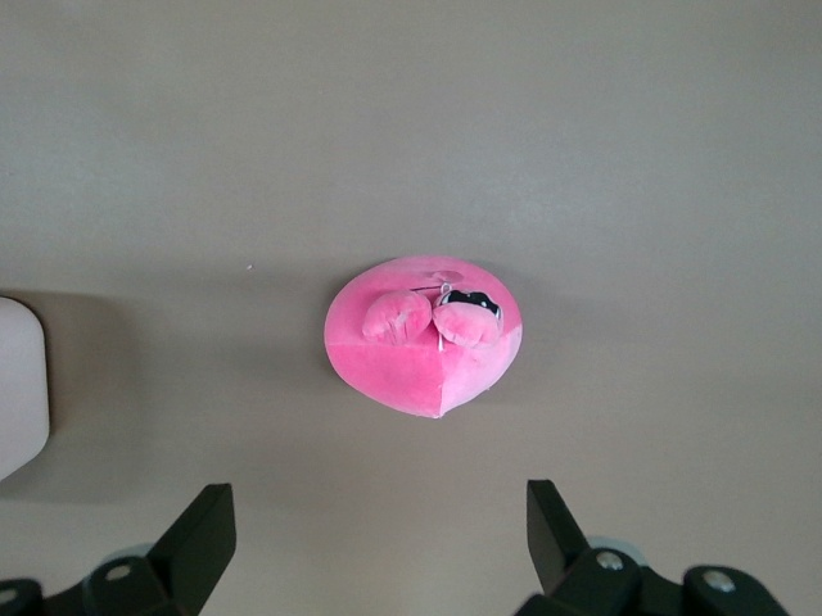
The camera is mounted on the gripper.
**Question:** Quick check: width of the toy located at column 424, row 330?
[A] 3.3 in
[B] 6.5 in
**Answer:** [B]

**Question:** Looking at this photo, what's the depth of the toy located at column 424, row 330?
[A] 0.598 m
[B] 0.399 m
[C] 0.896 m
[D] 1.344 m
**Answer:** [B]

